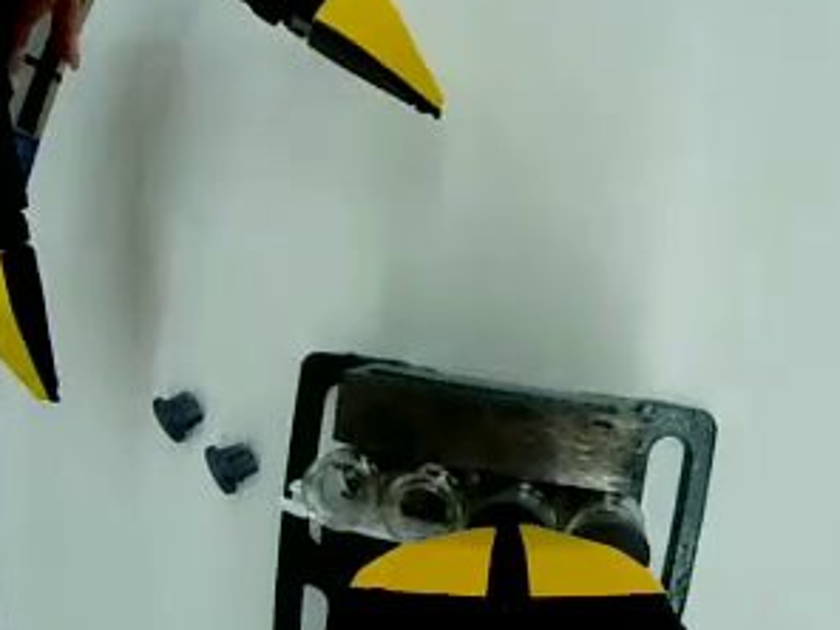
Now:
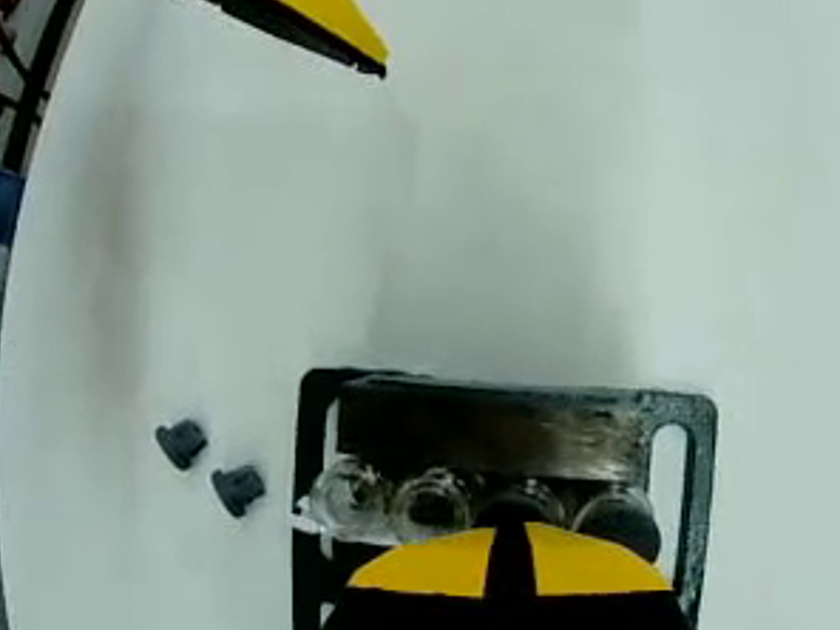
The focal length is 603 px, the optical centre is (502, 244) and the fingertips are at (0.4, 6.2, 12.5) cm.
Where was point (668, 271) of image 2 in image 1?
[675, 284]
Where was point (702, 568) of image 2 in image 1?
[688, 579]
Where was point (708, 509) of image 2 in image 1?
[699, 523]
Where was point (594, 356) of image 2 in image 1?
[596, 362]
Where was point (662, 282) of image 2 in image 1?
[668, 295]
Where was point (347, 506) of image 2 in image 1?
[339, 494]
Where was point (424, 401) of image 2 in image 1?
[424, 396]
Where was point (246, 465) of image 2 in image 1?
[240, 442]
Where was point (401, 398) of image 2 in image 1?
[402, 391]
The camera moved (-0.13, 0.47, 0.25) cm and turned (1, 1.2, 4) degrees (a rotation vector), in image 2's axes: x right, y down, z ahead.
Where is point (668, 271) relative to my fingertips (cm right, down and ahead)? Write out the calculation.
Same point in image 1: (675, 284)
Lens distortion: too large to triangulate
Estimated depth ~ 19.2 cm
Right of the camera = (x - centre x) * depth / focal length = (668 - 502) * 19.2 / 603 = 5.3 cm
Down from the camera = (y - centre y) * depth / focal length = (271 - 244) * 19.2 / 603 = 0.9 cm
From the fingertips = (right, down, depth) - fingertips = (5.3, 0.9, 19.2) - (0.4, 6.2, 12.5) = (4.9, -5.3, 6.7) cm
Between the fingers? no
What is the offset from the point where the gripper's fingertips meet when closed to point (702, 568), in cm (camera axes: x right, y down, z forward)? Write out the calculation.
Same point in image 1: (688, 579)
Lens distortion: too large to triangulate
Estimated depth ~ 15.8 cm
Right of the camera ~ 6.1 cm
Down from the camera ~ 9.9 cm
From the fingertips = (right, down, depth) - fingertips = (6.1, 9.9, 15.8) - (0.4, 6.2, 12.5) = (5.7, 3.7, 3.3) cm
Between the fingers? no
